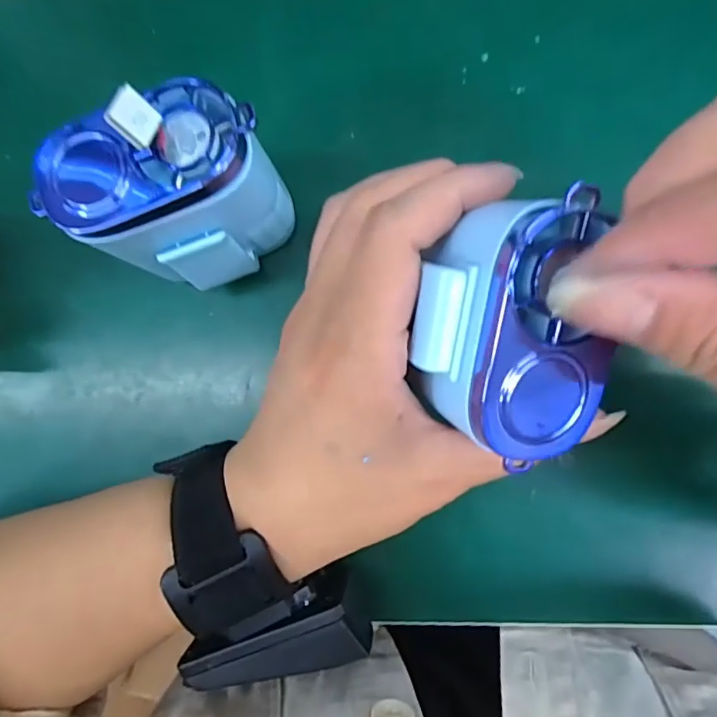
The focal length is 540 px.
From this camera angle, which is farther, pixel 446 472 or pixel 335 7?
pixel 335 7

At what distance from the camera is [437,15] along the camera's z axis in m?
0.243

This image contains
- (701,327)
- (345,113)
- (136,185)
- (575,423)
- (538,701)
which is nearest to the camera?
(701,327)

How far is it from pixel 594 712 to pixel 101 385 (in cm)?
23.4

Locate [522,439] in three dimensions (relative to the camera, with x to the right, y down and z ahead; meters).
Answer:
(0.043, 0.021, 0.142)

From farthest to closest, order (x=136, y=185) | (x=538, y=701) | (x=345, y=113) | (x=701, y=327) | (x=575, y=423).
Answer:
(x=345, y=113)
(x=538, y=701)
(x=136, y=185)
(x=575, y=423)
(x=701, y=327)

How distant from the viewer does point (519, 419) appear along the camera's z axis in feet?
0.461

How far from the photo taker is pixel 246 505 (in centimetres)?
17.4

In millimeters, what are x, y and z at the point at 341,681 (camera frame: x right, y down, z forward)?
(-7, 128, 214)

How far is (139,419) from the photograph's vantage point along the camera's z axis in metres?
0.246

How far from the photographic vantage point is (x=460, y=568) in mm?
231

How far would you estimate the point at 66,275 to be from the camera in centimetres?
25.2

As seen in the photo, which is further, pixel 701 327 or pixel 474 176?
pixel 474 176

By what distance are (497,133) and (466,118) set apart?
0.61 inches

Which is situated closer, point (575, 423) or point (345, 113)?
point (575, 423)

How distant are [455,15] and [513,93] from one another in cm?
4.5

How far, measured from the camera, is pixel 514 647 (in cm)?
21.6

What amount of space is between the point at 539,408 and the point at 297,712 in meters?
0.146

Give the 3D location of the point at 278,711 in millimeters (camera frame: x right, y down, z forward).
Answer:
(-30, 131, 201)

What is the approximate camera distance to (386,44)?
0.808 ft

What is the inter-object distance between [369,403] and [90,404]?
6.25 inches

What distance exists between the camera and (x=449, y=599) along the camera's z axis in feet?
0.754

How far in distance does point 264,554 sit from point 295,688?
7.9 cm
